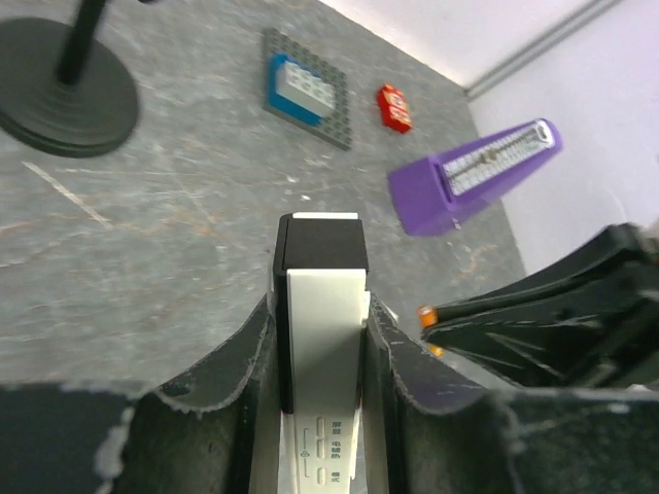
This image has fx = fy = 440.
distance from camera to pixel (506,141)?
[A] 0.734 m [B] 0.515 m [C] 1.046 m
B

distance from camera to pixel (136,213)?
[A] 0.678 m [B] 0.349 m
B

distance from camera to pixel (642,45)?
[A] 2.155 m [B] 1.275 m [C] 0.754 m [D] 3.643 m
C

distance from camera to pixel (9,267)?
[A] 0.279 m [B] 0.166 m [C] 0.469 m
A

distance from camera to pixel (324,140)?
[A] 2.238 m [B] 1.103 m [C] 4.539 m [D] 0.544 m
D

distance from camera to pixel (331,409)?
[A] 0.558 m [B] 0.267 m [C] 0.128 m [D] 1.165 m
C

